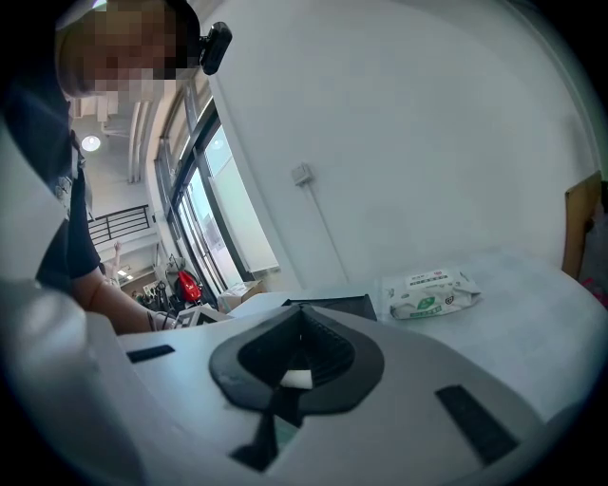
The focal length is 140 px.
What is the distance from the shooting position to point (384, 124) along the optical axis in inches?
16.62

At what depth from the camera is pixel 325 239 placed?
0.701 meters

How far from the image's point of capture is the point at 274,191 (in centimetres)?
76.0

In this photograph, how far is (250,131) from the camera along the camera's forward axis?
2.353ft

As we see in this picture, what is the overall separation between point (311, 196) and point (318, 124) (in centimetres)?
33.3

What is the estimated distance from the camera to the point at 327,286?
2.546 feet

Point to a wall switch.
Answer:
[300, 173]

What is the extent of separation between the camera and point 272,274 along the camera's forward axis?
1.609 m

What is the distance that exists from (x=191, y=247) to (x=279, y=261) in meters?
2.638

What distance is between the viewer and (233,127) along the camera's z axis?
29.76 inches

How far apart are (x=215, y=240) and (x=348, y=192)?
192.8 cm

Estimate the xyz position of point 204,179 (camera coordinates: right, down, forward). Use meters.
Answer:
(-1.242, -0.750, 1.517)

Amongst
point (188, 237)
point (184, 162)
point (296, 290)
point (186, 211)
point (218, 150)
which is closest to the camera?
point (296, 290)

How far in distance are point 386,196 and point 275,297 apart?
0.686 metres

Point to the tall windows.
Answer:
[204, 219]

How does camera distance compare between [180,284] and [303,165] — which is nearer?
[303,165]

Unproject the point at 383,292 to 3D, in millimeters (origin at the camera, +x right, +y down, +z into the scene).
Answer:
(226, 152, 364)

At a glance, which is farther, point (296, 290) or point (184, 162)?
point (184, 162)

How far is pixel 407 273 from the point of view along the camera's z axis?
0.540m
